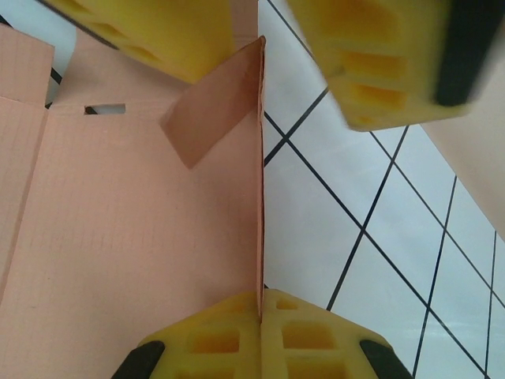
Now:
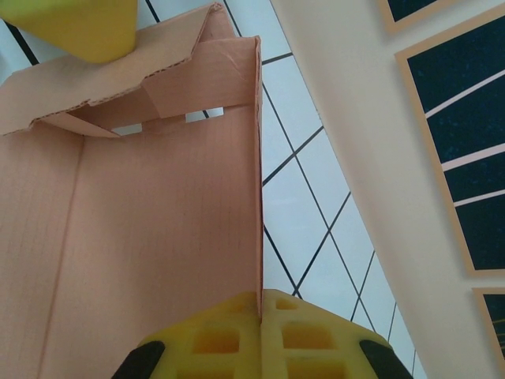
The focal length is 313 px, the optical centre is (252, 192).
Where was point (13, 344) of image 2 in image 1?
[58, 314]
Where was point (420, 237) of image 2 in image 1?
out of view
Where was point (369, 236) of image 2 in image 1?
[446, 160]
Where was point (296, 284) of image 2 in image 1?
[362, 224]
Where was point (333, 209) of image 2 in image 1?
[393, 137]
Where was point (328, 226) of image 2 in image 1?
[391, 156]
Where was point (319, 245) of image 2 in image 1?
[382, 178]
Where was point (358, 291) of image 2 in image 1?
[443, 223]
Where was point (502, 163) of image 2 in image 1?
out of view
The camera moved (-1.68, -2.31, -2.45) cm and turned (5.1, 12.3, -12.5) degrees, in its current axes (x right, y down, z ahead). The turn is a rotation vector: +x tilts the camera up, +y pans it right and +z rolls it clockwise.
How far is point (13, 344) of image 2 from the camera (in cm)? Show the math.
Match in image 1: (58, 314)
Lens distortion: small
With the camera's turn undone = (58, 314) rotated by (-5.1, -12.3, 12.5) degrees = (-95, 310)
Shift in x = -95 - 13 = -108 px
Pixels from centre = -95 - 252 = -347 px
Depth = (focal length · move right - pixels from centre · move ahead) / shift = (313 · (-1.68) - (-347) · (-2.45)) / (-108) = (-525.84 - 850.15) / (-108) = -1375.99 / (-108) = 12.7 cm
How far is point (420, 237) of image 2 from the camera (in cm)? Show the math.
Match in image 1: out of view, so can't triangulate
Depth ≈ 45.1 cm
